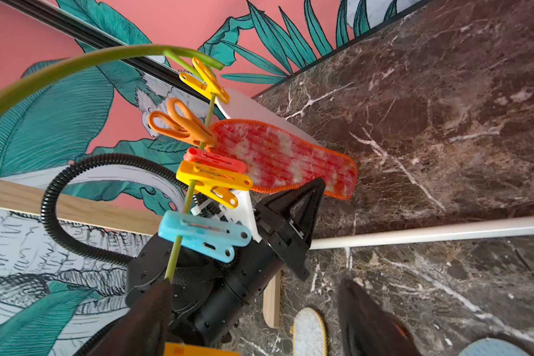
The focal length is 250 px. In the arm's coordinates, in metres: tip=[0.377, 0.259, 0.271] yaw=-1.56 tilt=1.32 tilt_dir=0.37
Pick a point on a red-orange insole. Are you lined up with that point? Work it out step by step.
Red-orange insole: pixel (284, 155)
Going straight down, the gripper lands at: (495, 333)
Gap right in the picture ~ -0.074 m
Gap up in the picture ~ 0.149 m
Picture right, in the arm's axes = (cos(yaw), sin(yaw)) = (cos(-1.56), sin(-1.56)) = (0.011, -1.000)
Picture up, in the arm's axes = (-sin(yaw), cos(yaw)) = (1.000, 0.011)
Move = gap right * picture right + gap up * picture up = -0.074 * (0.011, -1.000) + 0.149 * (1.000, 0.011) = (0.148, 0.076) m
Target = tip + move = (0.377, 0.259) + (0.148, 0.076) = (0.525, 0.335) m
Distance to move = sqrt(0.148**2 + 0.076**2) = 0.166 m
Lined up (within 0.02 m)? 0.166 >= 0.02, so no
